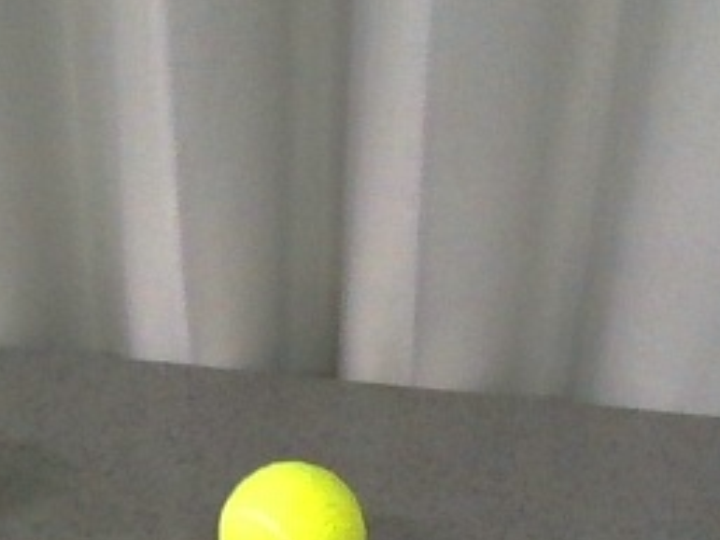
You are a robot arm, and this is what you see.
The camera sees pixel (267, 510) at a depth of 484 mm.
A straight line from pixel (410, 415) to pixel (267, 510) would be 200 mm long.
The picture puts pixel (536, 228) at a depth of 672 mm.
The distance between the lens and pixel (138, 323) is 719 mm.
In this image, the depth of pixel (410, 415) is roughly 670 mm.
The range from the camera to pixel (609, 4) is 615 mm.
